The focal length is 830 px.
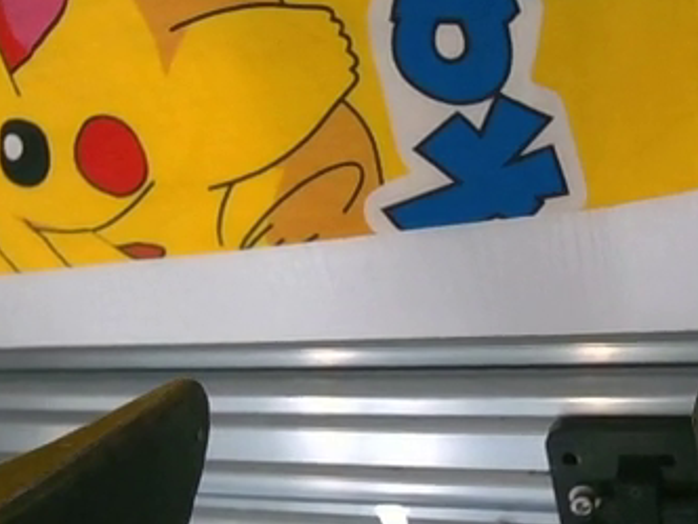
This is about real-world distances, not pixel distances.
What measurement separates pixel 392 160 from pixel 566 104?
7.1 cm

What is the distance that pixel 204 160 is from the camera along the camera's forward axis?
0.345 meters

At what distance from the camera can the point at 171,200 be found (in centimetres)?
36.2

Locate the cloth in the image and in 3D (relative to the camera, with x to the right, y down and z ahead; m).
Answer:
[680,15], at (0.104, -0.078, 0.247)

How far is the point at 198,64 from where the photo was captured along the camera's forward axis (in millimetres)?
322

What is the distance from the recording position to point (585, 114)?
27.4 centimetres

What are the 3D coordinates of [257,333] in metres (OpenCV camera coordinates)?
(-0.040, 0.033, 0.384)

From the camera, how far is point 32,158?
37.8 cm

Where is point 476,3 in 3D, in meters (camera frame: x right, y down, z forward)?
(0.042, -0.086, 0.271)

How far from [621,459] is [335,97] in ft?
0.613

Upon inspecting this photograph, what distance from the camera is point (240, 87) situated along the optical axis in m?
0.321

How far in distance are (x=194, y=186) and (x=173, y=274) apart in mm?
52

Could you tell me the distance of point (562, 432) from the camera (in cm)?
33.6

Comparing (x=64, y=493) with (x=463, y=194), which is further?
(x=463, y=194)

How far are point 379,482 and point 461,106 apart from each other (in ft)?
0.640

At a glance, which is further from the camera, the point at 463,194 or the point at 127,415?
the point at 463,194

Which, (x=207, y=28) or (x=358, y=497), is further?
(x=358, y=497)

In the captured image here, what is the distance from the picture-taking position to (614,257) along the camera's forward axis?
0.297 m
